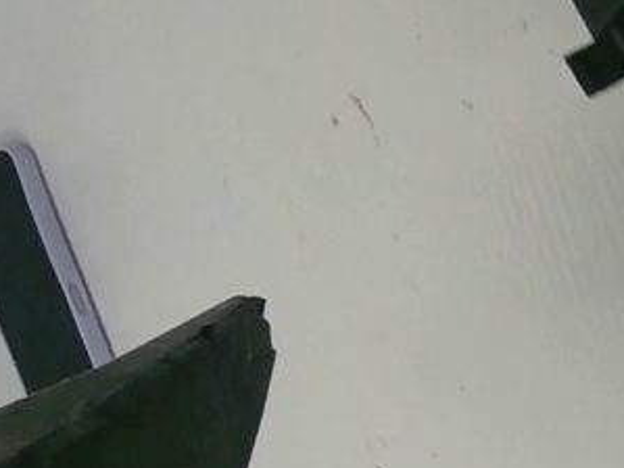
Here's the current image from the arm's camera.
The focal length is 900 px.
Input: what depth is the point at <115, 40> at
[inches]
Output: 20
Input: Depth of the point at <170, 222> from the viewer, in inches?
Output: 20
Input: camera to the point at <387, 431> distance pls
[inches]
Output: 17
